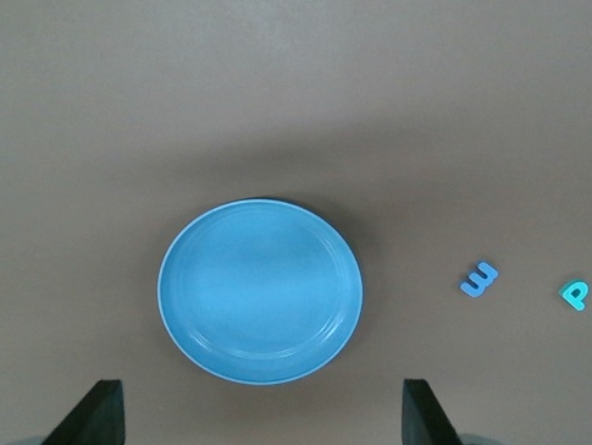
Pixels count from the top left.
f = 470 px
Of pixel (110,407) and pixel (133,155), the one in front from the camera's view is pixel (110,407).
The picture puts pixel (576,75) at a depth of 42.9 cm.
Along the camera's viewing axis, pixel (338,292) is 47.5 cm out.
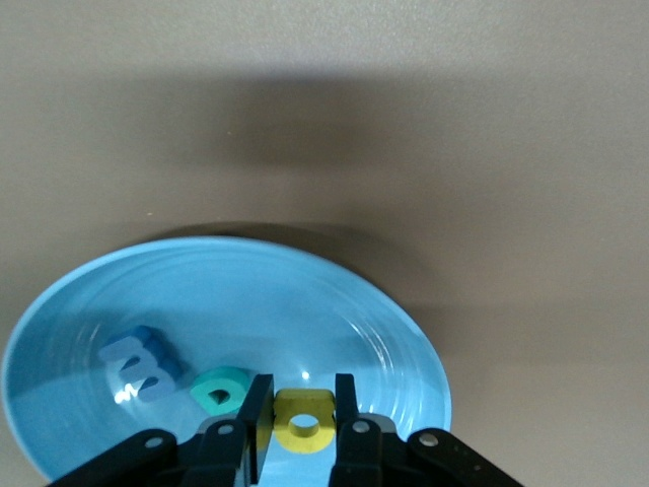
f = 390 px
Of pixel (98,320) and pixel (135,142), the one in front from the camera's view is pixel (135,142).
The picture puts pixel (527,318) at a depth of 18.5 cm.
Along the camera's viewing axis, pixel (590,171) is 15.5 cm out.
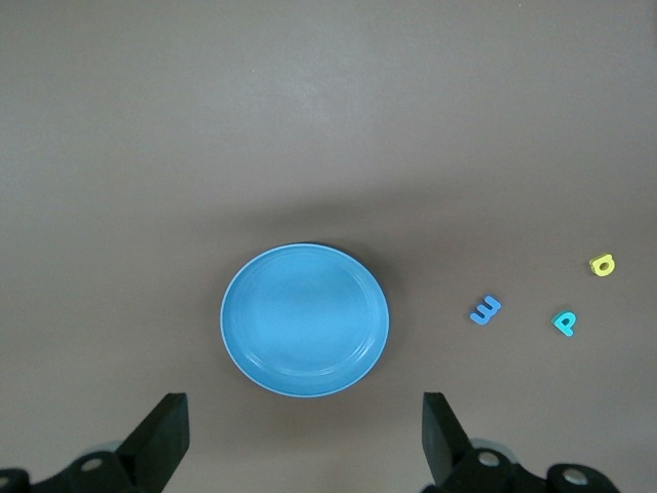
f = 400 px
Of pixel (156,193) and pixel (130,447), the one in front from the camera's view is pixel (130,447).
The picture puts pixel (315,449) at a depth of 54.3 cm.
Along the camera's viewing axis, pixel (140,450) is 11.4 cm out.
